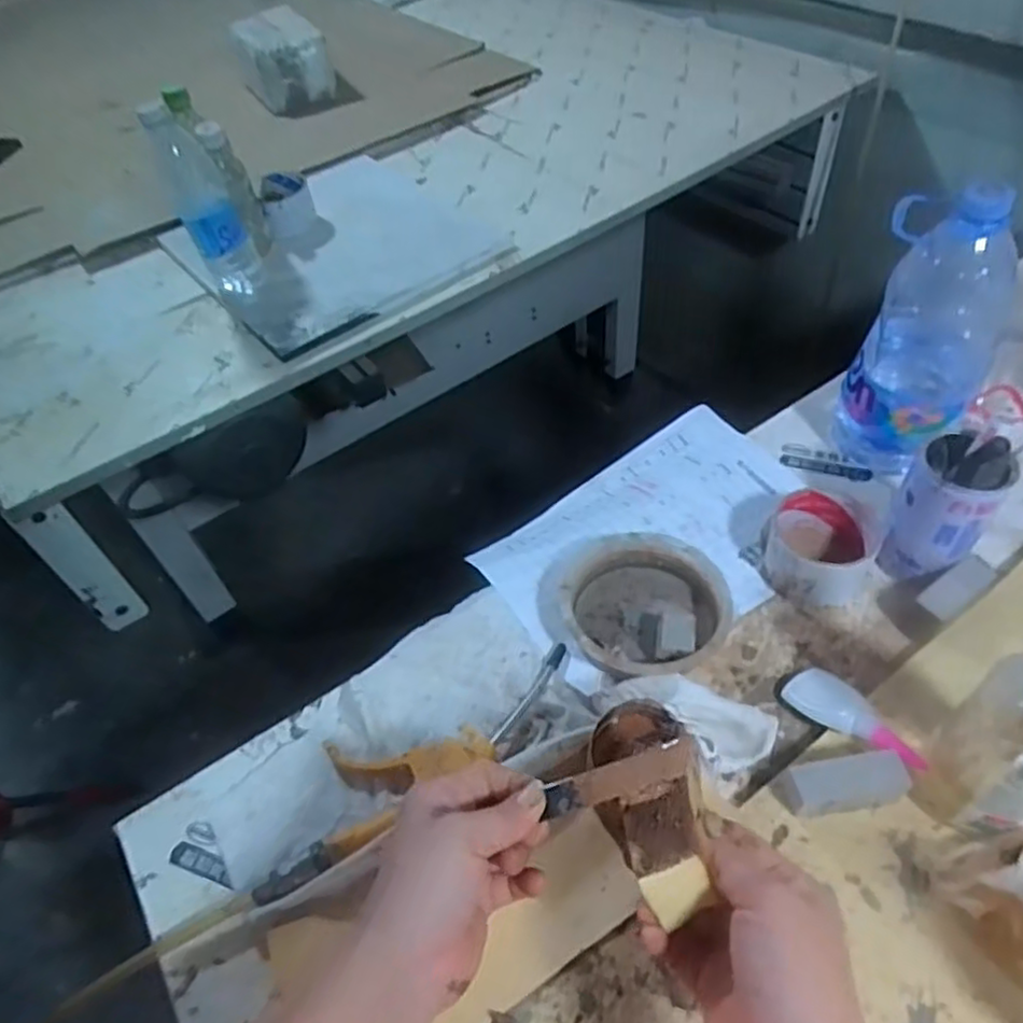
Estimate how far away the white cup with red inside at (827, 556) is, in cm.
59.7
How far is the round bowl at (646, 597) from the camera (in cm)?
58.3
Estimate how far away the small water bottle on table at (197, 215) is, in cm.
81.1
